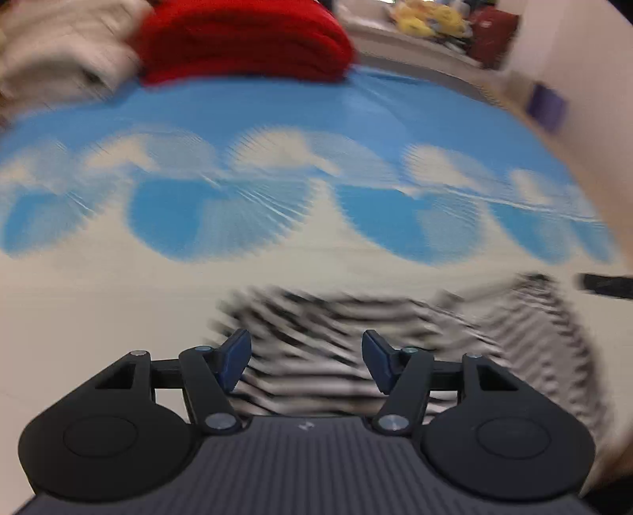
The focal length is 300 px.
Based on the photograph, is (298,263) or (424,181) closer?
(298,263)

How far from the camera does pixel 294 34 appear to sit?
54.1 cm

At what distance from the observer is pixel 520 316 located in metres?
0.34

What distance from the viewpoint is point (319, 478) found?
1.73 inches

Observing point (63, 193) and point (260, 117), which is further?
point (260, 117)

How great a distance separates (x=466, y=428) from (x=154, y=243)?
0.36m

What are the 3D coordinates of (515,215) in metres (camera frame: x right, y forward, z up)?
(0.408, 0.477, 0.096)

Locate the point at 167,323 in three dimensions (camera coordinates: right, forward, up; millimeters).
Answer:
(-147, 273, -62)

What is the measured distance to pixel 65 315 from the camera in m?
0.25

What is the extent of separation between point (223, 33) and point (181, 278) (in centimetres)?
59.1

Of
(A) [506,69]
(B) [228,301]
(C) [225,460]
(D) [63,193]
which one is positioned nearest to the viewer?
(C) [225,460]

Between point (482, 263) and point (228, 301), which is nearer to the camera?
point (228, 301)

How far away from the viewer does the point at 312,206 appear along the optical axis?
403mm

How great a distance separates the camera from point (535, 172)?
62.6cm

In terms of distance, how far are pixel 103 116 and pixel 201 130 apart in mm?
307

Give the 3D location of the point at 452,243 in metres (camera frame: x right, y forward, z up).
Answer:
(0.210, 0.400, 0.030)

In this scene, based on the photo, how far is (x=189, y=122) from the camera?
502 millimetres

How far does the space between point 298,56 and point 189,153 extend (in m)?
0.41

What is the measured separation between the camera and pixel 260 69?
62.4 centimetres

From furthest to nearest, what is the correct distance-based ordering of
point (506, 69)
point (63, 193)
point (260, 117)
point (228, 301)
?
point (506, 69) → point (260, 117) → point (63, 193) → point (228, 301)

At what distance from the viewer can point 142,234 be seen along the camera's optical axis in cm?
33.2

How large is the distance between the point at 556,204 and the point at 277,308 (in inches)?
29.11

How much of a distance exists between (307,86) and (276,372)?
70.0cm
